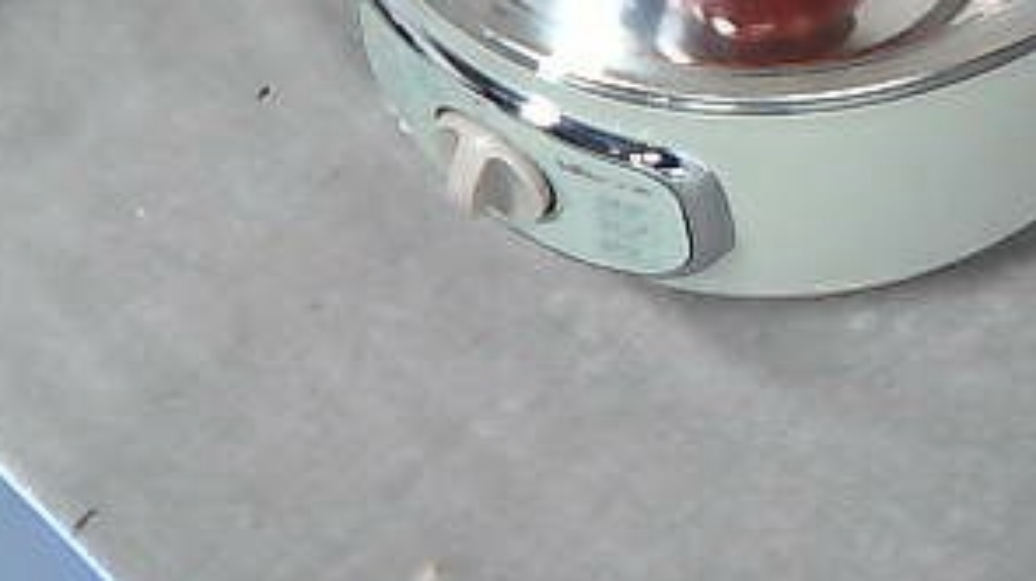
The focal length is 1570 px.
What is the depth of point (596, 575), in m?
0.466
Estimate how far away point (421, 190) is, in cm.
52.2
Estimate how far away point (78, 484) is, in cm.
50.9
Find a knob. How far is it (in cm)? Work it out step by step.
Location: (495, 176)
Edges: (430, 136), (544, 217)
Apparent size = √((544 − 430)² + (217 − 136)²) = 140 px
True size ≈ 3.8 cm
Depth = focal length × true size ÷ apparent size = 1570 × 3.8 ÷ 140 = 42.6 cm
